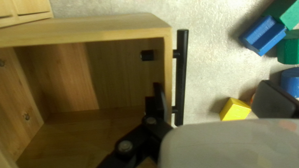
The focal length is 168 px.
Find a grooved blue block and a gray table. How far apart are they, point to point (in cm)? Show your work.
Grooved blue block: at (263, 34), depth ≈ 22.6 cm
Gray table: at (208, 62), depth ≈ 27.3 cm
Gap in the image plane ≈ 6.5 cm
Depth gap = 27.3 - 22.6 = 4.7 cm
Distance = √(gap in the image plane² + depth gap²) = √(6.5² + 4.7²) = 8.0 cm
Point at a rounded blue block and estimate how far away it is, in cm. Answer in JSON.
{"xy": [289, 81], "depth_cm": 26.6}
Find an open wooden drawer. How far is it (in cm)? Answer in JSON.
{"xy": [168, 73], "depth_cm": 12.4}
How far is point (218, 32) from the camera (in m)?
0.252
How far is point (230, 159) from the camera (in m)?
0.065
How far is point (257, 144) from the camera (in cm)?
7.0
